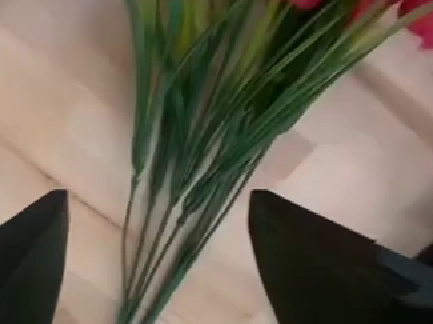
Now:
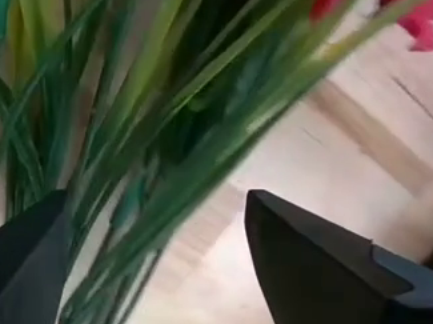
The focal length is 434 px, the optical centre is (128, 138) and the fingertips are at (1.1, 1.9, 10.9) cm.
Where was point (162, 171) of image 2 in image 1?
[255, 117]
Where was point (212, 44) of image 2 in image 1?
[289, 42]
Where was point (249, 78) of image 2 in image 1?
[315, 62]
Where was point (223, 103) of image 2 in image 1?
[296, 77]
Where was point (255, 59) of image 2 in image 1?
[319, 51]
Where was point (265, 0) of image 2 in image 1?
[321, 18]
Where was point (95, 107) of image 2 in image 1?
[219, 75]
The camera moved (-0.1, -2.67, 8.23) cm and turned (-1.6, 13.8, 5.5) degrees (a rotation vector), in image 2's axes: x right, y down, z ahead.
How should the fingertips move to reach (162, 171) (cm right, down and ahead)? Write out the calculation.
Match in image 1: (255, 117)
Lens distortion: small
Corrected for the turn = (255, 117) rotated by (1.6, -13.8, -5.5) degrees = (144, 99)
Parallax in y = 99 - 171 = -72 px
Pixels from centre = 99 - 138 = -39 px
Depth = (focal length · move down - pixels from centre · move ahead) / parallax = (434 · (-2.67) - (-39) · 8.23) / (-72) = (-1158.78 - (-320.97)) / (-72) = -837.81 / (-72) = 11.6 cm
Right of the camera = (x - centre x) · depth / focal length = (162 - 128) · 11.6 / 434 = 0.9 cm
Down from the camera = (y - centre y) · depth / focal length = (171 - 138) · 11.6 / 434 = 0.9 cm
From the fingertips = (right, down, depth) - fingertips = (0.9, 0.9, 11.6) - (1.1, 1.9, 10.9) = (-0.2, -1.0, 0.7) cm
Between the fingers? maybe
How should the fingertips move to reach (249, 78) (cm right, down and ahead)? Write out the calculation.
Match in image 1: (315, 62)
Lens distortion: small
Corrected for the turn = (315, 62) rotated by (1.6, -13.8, -5.5) degrees = (194, 43)
Parallax in x = 194 - 249 = -55 px
Pixels from centre = 194 - 128 = 66 px
Depth = (focal length · move right - pixels from centre · move ahead) / parallax = (434 · (-0.1) - 66 · 8.23) / (-55) = (-43.4 - 543.18) / (-55) = -586.58 / (-55) = 10.7 cm
Right of the camera = (x - centre x) · depth / focal length = (249 - 128) · 10.7 / 434 = 3.0 cm
Down from the camera = (y - centre y) · depth / focal length = (78 - 138) · 10.7 / 434 = -1.5 cm
From the fingertips = (right, down, depth) - fingertips = (3.0, -1.5, 10.7) - (1.1, 1.9, 10.9) = (1.9, -3.4, -0.2) cm
Between the fingers? no
